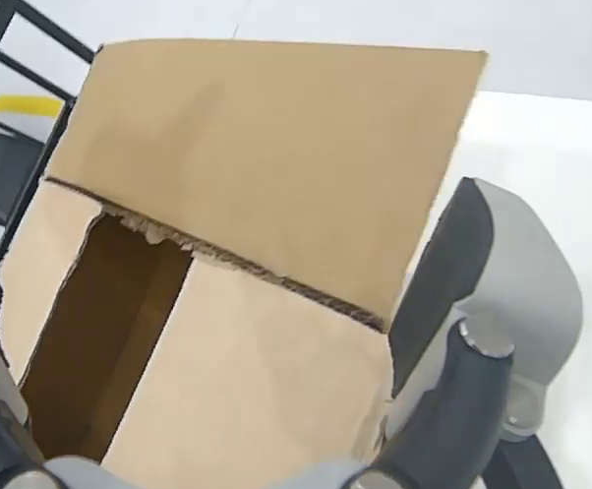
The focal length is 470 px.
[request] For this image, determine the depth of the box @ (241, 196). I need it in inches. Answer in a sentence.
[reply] Seen from the camera, the box @ (241, 196) lies at a depth of 9.6 inches.
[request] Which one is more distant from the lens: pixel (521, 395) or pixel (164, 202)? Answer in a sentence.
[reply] Comparing pixel (164, 202) and pixel (521, 395), the more distant object is pixel (164, 202).
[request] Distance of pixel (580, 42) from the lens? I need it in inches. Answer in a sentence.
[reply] Pixel (580, 42) is at a depth of 37.0 inches.
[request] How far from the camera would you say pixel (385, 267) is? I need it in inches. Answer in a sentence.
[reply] Pixel (385, 267) appears at a camera distance of 7.8 inches.
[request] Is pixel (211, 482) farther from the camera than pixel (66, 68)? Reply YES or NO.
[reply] NO
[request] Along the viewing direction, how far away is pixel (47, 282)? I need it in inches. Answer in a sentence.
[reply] The distance between the lens and pixel (47, 282) is 12.2 inches.
